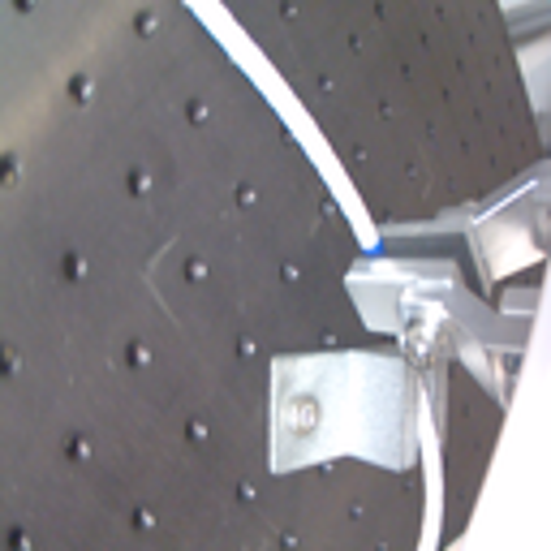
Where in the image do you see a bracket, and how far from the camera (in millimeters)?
(333, 411), 157 millimeters

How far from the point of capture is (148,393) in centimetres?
11.9

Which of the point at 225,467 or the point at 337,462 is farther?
the point at 337,462

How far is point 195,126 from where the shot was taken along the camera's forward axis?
0.13m

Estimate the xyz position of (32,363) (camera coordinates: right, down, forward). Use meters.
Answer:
(-0.059, 0.016, 0.100)

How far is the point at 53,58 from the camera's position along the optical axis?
10.3cm

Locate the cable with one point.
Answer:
[281, 109]

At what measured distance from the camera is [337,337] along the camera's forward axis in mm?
162

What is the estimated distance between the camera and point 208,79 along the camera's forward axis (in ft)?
0.43

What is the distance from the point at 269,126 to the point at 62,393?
8.8 cm

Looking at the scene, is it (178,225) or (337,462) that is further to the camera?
(337,462)

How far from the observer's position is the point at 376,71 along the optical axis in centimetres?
17.9

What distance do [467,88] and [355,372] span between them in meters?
0.15

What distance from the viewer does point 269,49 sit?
0.14m

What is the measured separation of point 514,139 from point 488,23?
0.06 metres

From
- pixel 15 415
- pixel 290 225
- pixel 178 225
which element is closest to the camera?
pixel 15 415

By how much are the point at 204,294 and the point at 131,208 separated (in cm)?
2.8

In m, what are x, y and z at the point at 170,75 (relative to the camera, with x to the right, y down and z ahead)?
(-0.029, -0.043, 0.123)

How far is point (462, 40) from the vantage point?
0.748ft
